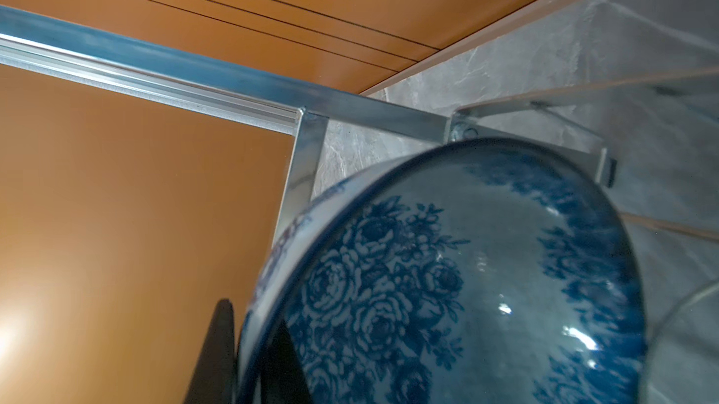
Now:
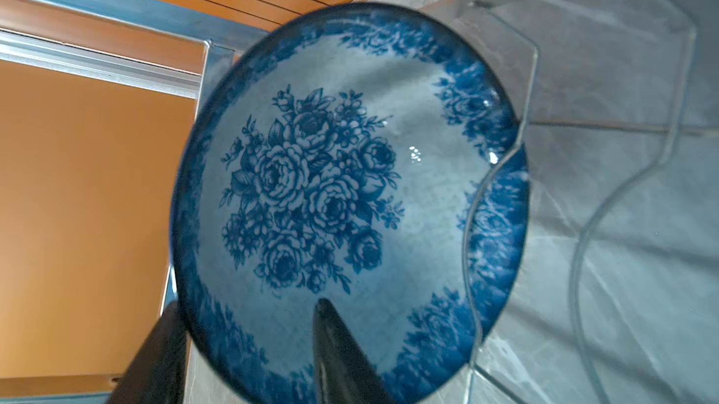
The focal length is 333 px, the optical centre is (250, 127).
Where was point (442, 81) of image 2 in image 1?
moved
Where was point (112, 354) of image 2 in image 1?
[179, 378]
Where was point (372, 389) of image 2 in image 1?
on the gripper
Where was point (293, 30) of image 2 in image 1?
moved
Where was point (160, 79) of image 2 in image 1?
[242, 110]
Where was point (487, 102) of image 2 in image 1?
moved
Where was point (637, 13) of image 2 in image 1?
out of view
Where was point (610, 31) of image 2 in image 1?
out of view
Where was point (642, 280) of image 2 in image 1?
out of view
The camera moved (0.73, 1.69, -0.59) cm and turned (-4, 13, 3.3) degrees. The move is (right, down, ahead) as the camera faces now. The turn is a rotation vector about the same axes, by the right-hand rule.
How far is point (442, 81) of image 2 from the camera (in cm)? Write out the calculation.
Match in image 1: it moved, so can't triangulate
Depth by eye ≈ 11.4 cm
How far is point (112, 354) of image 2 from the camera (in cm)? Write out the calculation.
Match in image 1: (179, 378)
Lens distortion: small, but non-square pixels can throw off triangulation
Depth by eye ≈ 64.8 cm
